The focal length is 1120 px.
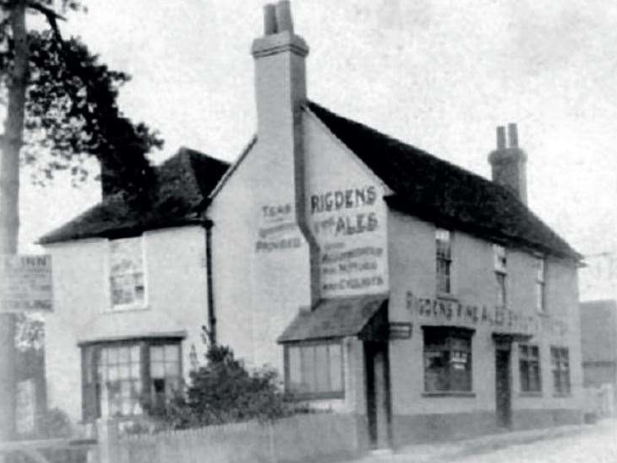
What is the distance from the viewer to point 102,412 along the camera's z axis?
2830 cm

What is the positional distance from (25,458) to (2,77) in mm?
6486

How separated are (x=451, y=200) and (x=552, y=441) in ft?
22.5

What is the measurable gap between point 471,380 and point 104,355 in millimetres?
9606

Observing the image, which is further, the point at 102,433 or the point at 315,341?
the point at 315,341

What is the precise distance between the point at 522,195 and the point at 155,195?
1714 centimetres

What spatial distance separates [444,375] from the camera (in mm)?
28100

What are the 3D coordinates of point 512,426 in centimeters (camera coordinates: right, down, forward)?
(586, 561, 3210)

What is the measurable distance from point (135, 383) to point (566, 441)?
1084 centimetres

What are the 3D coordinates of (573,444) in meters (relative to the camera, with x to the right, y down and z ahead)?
(6.18, 4.97, 26.06)

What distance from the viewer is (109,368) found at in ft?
93.6

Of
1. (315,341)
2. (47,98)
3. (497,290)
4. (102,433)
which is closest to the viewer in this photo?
(102,433)

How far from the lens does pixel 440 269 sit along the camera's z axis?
28678 mm

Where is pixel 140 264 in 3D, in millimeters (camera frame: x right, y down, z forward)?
(-4351, 857, 28898)

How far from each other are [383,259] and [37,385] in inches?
413

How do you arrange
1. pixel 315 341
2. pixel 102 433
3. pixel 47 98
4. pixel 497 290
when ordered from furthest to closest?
pixel 497 290 → pixel 315 341 → pixel 47 98 → pixel 102 433

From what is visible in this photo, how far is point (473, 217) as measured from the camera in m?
30.6

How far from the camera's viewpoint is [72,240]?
98.1 feet

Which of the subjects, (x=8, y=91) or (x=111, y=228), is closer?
(x=8, y=91)

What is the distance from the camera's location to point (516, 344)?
32.9 meters

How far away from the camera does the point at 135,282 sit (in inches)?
1140

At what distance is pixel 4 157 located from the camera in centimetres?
1818

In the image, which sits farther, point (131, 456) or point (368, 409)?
point (368, 409)
